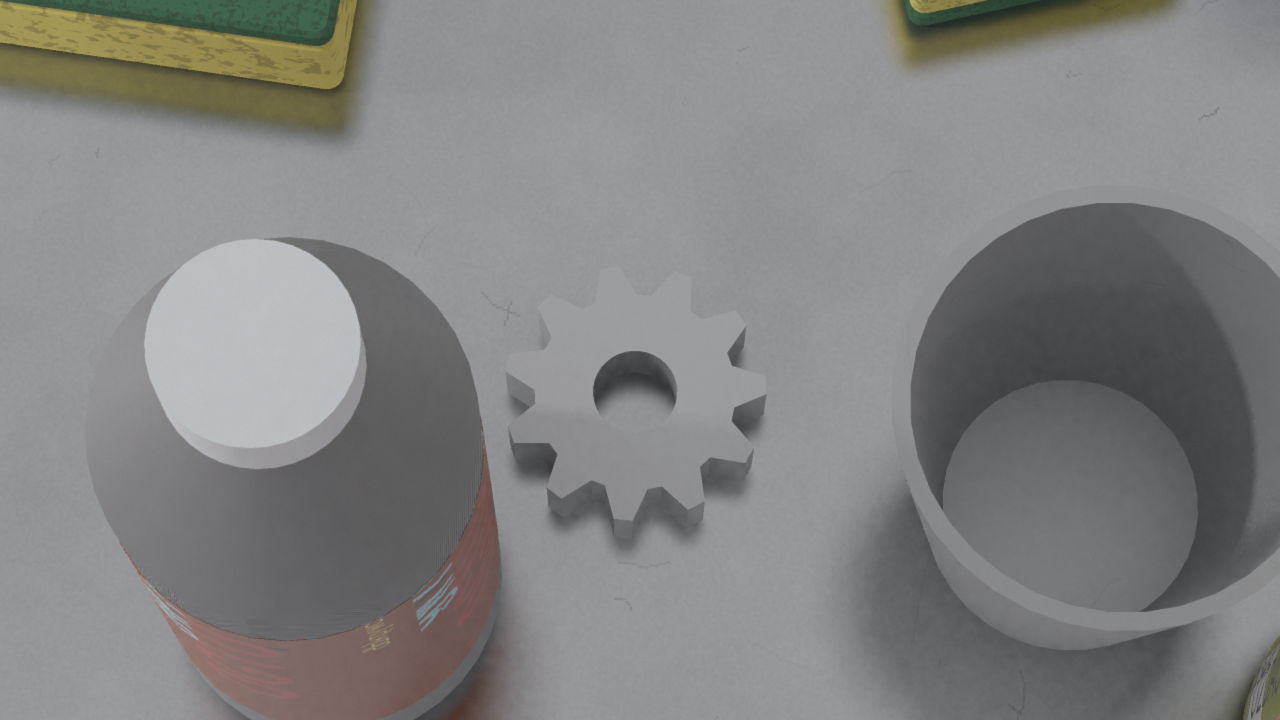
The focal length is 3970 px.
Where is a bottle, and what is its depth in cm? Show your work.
Location: (301, 480)
Endpoints: (103, 512), (486, 456)
Size in pixels = sqrt((486 - 103)**2 + (512 - 456)**2) = 387 px
Actual size ~ 5.8 cm
Distance from the camera = focal length * actual size / size in pixels = 3970 * 5.8 / 387 = 59.5 cm
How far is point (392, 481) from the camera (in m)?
0.581
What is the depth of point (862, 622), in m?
0.709
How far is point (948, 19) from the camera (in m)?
0.736
